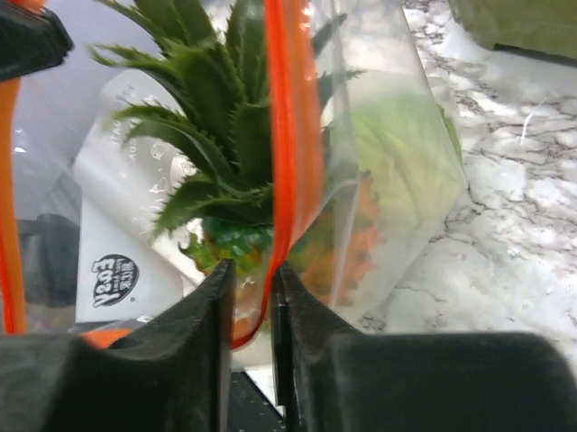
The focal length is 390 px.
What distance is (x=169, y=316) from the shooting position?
0.296 ft

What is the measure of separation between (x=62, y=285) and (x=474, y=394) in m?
0.426

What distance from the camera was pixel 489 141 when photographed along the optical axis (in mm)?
310

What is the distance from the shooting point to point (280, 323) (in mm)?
90

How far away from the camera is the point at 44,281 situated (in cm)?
36.8

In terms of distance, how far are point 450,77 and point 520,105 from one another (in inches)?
2.50

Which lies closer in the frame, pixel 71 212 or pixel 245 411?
pixel 245 411

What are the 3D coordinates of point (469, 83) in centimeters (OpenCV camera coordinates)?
(15.1, -11.1, 33.2)

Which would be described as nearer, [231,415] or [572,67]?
[572,67]

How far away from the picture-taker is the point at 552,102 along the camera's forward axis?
0.295 meters

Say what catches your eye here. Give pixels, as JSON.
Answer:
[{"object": "orange bumpy fruit", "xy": [355, 243]}, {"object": "white label", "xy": [116, 265]}]

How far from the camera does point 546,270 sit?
0.266 m

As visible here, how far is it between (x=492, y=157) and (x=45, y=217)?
1.368ft

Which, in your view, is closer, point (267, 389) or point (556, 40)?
point (556, 40)

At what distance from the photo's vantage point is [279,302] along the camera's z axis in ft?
0.325

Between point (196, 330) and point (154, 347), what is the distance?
1.3 cm

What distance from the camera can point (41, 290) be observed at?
36.6 cm

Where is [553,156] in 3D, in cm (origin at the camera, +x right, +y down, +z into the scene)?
(18.8, -4.3, 28.4)
